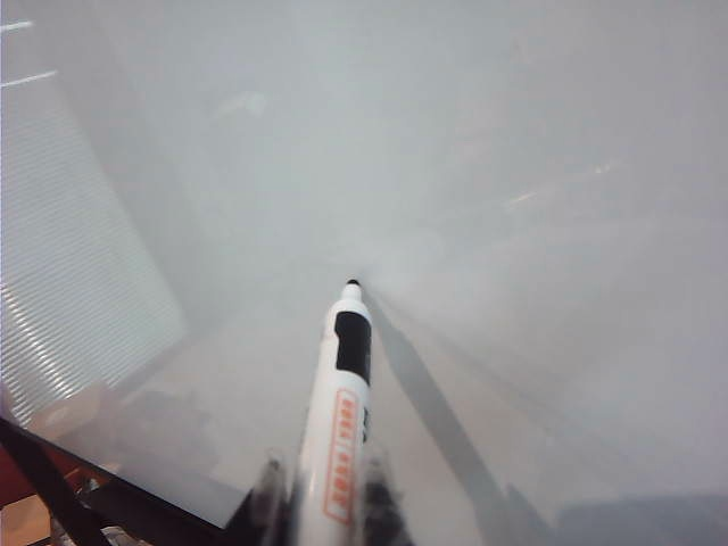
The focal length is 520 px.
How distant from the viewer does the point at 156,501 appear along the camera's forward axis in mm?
514

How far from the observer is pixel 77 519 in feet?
3.044

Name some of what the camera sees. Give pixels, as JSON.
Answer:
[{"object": "pen", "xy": [342, 411]}, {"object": "whiteboard", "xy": [512, 171]}]

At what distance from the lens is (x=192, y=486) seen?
442mm

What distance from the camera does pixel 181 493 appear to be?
0.463 metres

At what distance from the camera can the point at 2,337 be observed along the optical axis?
1.884 ft

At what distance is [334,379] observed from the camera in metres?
0.126

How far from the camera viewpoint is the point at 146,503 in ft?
1.703

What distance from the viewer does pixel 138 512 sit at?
0.509 metres
